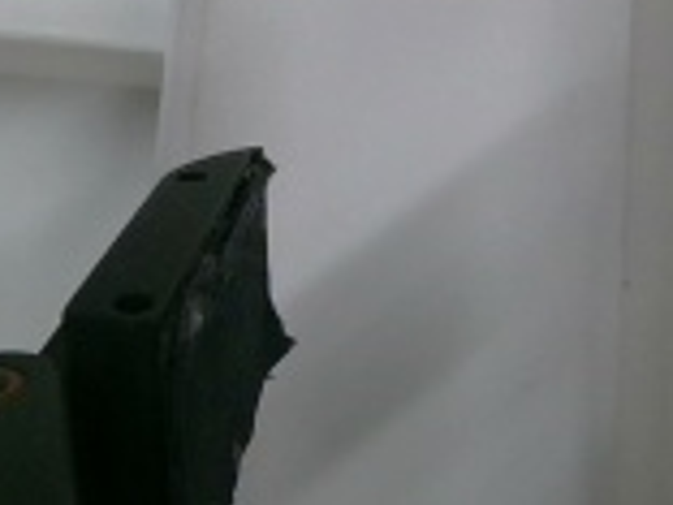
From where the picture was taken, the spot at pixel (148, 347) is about 74 millimetres away.
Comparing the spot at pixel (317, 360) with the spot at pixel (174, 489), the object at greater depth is the spot at pixel (317, 360).
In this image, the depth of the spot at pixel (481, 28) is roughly 157 millimetres.
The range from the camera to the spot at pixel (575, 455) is 156 millimetres.
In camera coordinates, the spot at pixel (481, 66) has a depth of 157 millimetres.
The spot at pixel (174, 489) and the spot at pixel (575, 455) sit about 95 millimetres from each other.
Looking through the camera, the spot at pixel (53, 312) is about 155 millimetres away.
